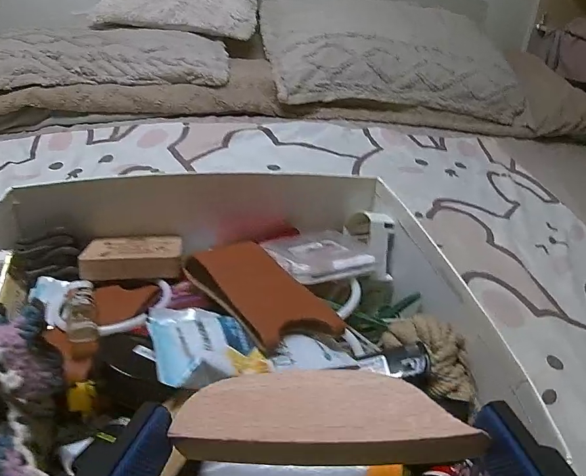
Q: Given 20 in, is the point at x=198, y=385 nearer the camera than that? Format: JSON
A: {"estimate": true}
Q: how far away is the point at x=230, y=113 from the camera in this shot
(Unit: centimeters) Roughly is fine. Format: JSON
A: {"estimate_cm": 78}
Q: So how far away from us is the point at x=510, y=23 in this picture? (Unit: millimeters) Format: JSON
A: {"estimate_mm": 1207}
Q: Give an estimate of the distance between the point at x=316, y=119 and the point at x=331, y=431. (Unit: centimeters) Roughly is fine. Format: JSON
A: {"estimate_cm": 79}
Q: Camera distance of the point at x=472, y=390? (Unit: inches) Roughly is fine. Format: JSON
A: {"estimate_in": 7}
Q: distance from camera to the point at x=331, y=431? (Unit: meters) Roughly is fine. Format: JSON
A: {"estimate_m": 0.09}
